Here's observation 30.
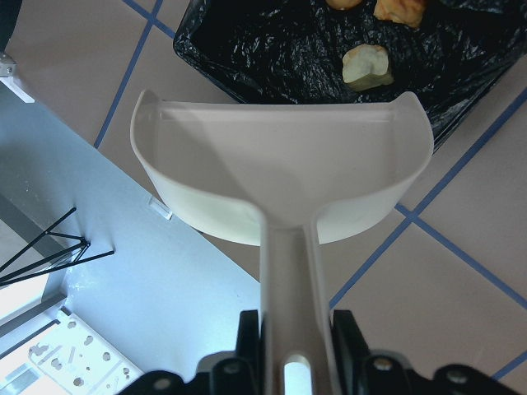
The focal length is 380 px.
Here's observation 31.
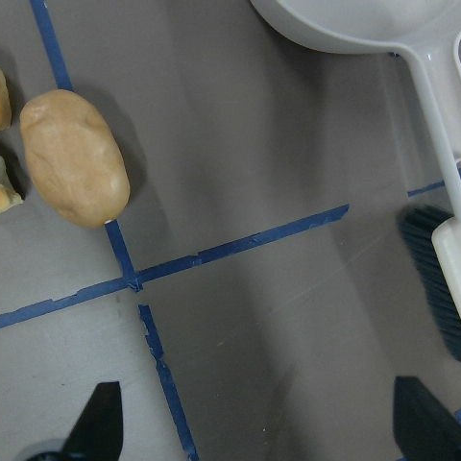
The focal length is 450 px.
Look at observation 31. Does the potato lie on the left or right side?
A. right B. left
B. left
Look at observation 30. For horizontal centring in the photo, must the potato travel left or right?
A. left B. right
A. left
